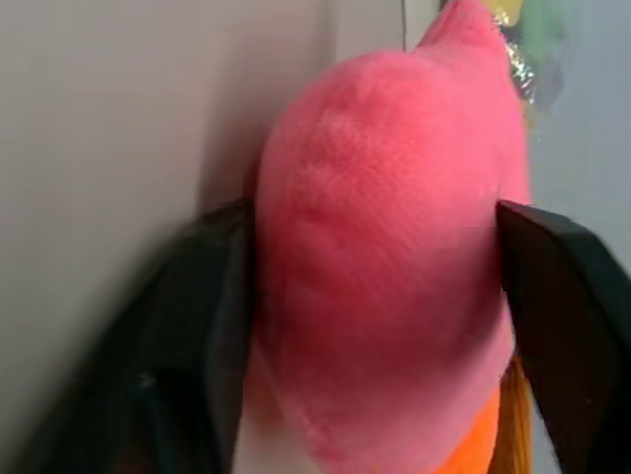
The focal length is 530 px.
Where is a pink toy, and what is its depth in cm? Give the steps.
Position in the image: (392, 157)
Edges: (259, 241), (496, 241)
Size in pixels = 496 - 259 = 237 px
Actual size ≈ 3.9 cm
Depth = focal length × actual size / size in pixels = 530 × 3.9 / 237 = 8.7 cm
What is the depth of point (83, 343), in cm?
6.8
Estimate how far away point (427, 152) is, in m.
0.085
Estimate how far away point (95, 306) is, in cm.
6.9
